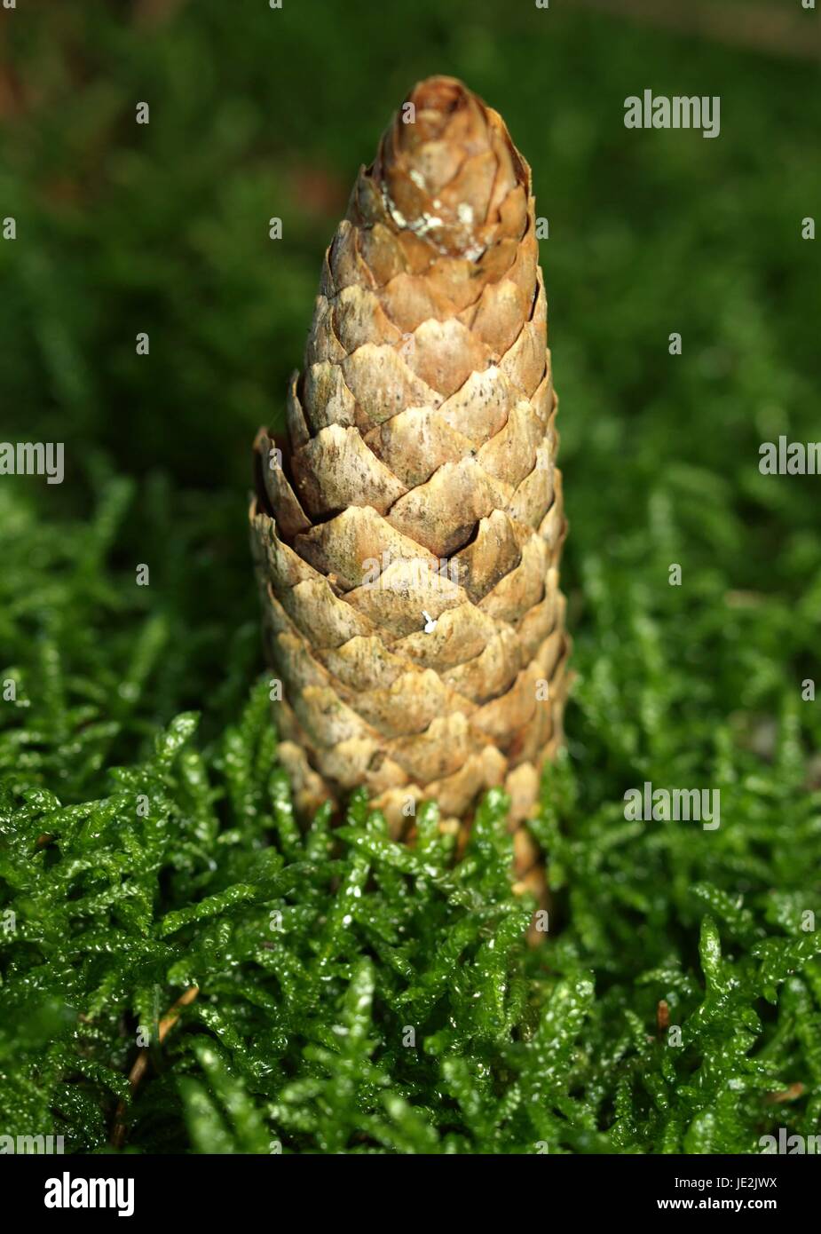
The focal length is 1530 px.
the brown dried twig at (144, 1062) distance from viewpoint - 17.5 cm
